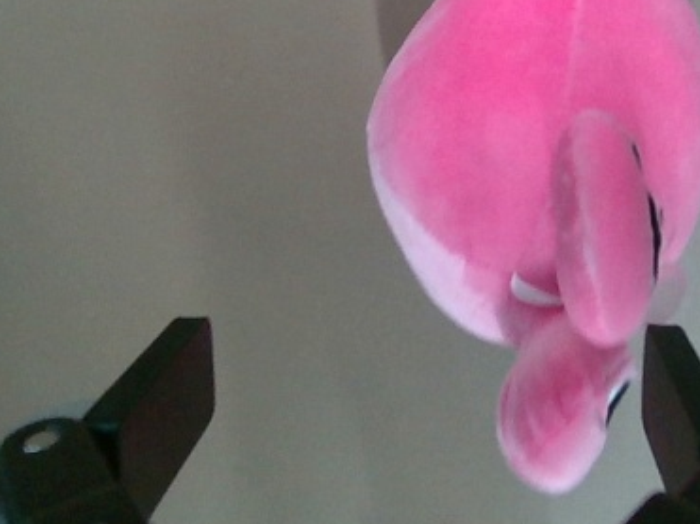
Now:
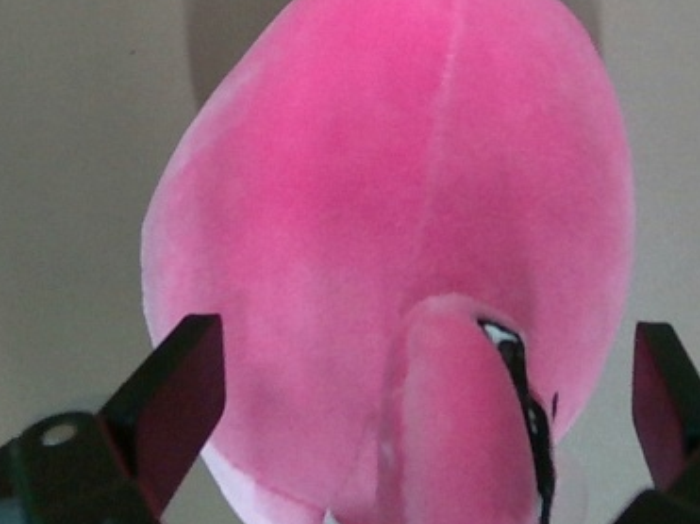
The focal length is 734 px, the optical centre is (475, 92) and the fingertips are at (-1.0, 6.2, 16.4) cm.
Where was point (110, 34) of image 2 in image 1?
[320, 3]
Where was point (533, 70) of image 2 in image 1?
out of view
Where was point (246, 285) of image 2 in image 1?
[456, 133]
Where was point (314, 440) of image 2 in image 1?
[505, 225]
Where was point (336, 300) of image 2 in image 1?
[516, 135]
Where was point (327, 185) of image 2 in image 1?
[505, 68]
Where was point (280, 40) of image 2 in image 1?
out of view
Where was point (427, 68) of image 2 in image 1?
out of view
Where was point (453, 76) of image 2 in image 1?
[583, 0]
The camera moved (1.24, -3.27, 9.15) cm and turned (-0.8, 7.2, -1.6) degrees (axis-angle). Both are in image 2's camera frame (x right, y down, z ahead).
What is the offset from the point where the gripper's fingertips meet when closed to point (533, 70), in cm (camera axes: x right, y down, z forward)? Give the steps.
In image 1: out of view, so can't triangulate
Depth ≈ 17.5 cm
Right of the camera = (x - centre x) · depth / focal length = (533 - 475) · 17.5 / 734 = 1.4 cm
Down from the camera = (y - centre y) · depth / focal length = (70 - 92) · 17.5 / 734 = -0.5 cm
From the fingertips = (right, down, depth) - fingertips = (1.4, -0.5, 17.5) - (-1.0, 6.2, 16.4) = (2.4, -6.7, 1.1) cm
Between the fingers? no
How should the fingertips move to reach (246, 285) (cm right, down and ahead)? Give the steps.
In image 1: (456, 133)
Lens distortion: small
Corrected for the turn = (456, 133) rotated by (0.8, -7.2, 1.6) degrees = (362, 121)
Disparity in y = 121 - 285 = -164 px
Pixels from centre = 121 - 92 = 29 px
Depth = (focal length · move down - pixels from centre · move ahead) / disparity = (734 · (-3.27) - 29 · 9.15) / (-164) = (-2400.18 - 265.35) / (-164) = -2665.53 / (-164) = 16.3 cm
Right of the camera = (x - centre x) · depth / focal length = (246 - 475) · 16.3 / 734 = -5.1 cm
Down from the camera = (y - centre y) · depth / focal length = (285 - 92) · 16.3 / 734 = 4.3 cm
From the fingertips = (right, down, depth) - fingertips = (-5.1, 4.3, 16.3) - (-1.0, 6.2, 16.4) = (-4.1, -1.9, -0.1) cm
Between the fingers? no
